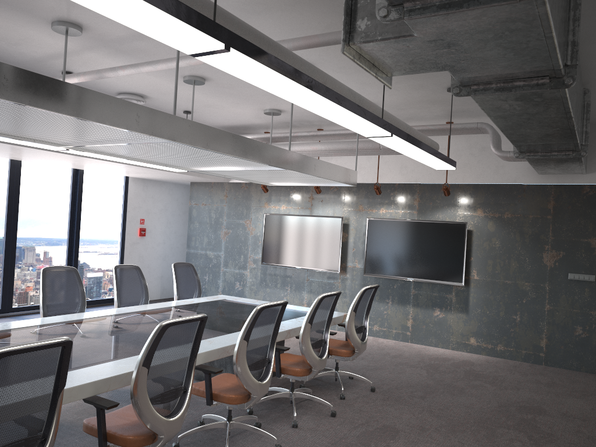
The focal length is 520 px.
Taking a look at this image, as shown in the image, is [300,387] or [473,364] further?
[473,364]

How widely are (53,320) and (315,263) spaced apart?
4971 mm

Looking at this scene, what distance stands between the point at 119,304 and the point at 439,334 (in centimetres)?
477

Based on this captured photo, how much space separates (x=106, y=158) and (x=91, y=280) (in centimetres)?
408

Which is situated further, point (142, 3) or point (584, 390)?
point (584, 390)

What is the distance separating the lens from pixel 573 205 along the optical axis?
7.09 metres

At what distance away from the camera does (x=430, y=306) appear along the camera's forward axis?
26.4ft

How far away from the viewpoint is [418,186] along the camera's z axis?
8213mm

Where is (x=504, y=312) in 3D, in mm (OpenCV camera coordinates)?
(2999, 1295, 7482)

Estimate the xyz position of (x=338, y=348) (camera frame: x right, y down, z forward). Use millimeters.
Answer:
(427, 1323, 5446)

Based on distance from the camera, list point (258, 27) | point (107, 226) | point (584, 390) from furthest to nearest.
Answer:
point (107, 226) → point (584, 390) → point (258, 27)

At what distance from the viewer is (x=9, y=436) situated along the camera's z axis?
231 cm

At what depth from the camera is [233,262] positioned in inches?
394

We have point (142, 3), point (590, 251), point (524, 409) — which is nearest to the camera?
point (142, 3)

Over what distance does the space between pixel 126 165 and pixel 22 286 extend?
9.22 ft

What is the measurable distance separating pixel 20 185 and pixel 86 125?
236 inches

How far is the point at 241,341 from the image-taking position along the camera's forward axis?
3709mm

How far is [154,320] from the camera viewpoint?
16.3ft

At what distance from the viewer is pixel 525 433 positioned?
15.1 ft

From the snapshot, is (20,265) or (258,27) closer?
(258,27)

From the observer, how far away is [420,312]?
8112mm

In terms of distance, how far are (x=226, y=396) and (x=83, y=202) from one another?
272 inches

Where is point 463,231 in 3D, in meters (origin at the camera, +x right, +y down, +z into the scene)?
(2.47, 0.13, 7.71)
